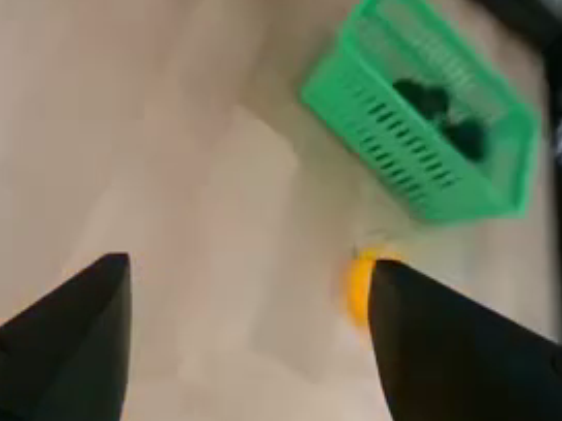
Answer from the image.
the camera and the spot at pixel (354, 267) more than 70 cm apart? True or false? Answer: False.
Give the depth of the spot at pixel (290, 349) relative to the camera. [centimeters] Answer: 37.6
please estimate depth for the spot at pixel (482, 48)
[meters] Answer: 0.677
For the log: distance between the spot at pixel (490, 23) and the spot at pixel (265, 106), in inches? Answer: 14.1
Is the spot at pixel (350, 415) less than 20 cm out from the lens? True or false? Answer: False.
